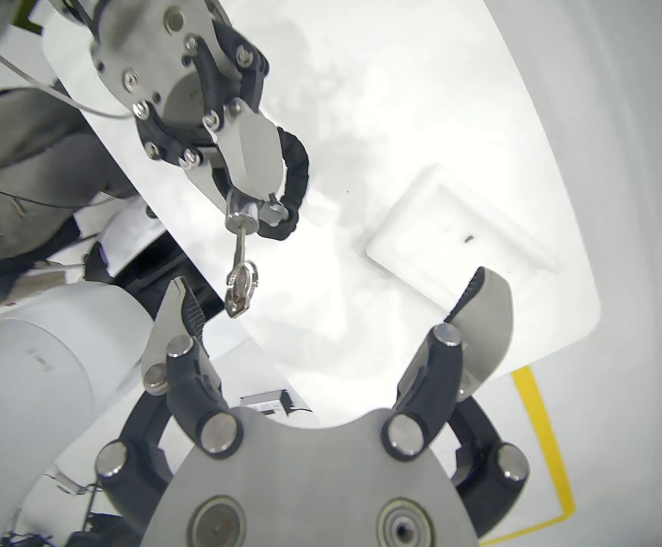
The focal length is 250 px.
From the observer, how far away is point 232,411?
6.2 cm

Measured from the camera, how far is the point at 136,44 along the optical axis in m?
0.114

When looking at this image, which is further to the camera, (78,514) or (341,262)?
(78,514)

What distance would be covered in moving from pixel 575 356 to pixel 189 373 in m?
1.733

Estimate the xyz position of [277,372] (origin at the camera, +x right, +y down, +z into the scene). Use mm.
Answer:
(-232, 580, 1330)

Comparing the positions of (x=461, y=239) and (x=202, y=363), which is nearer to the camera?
(x=202, y=363)

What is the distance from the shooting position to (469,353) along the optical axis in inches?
2.97

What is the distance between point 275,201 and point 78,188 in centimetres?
74.2

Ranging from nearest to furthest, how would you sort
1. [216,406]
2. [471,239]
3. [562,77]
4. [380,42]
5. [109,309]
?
[216,406] < [380,42] < [471,239] < [109,309] < [562,77]

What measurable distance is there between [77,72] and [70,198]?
361 mm

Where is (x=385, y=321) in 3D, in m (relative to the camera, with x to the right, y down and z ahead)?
(0.119, 0.106, 0.459)

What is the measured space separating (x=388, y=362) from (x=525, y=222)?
0.344 m

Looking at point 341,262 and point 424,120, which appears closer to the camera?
point 424,120

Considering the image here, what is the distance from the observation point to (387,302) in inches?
17.55

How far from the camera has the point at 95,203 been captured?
63.6 centimetres

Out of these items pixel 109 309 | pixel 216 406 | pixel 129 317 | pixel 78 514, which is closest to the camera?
pixel 216 406

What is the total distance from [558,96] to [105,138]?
131.3 cm

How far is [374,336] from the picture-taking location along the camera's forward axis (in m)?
0.472

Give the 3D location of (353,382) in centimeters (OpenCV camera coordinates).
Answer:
(6.8, 24.6, 51.3)

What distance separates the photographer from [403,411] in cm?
6.3

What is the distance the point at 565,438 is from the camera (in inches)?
51.21

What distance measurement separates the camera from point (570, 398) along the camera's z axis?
3.954ft

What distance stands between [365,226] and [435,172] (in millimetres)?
132
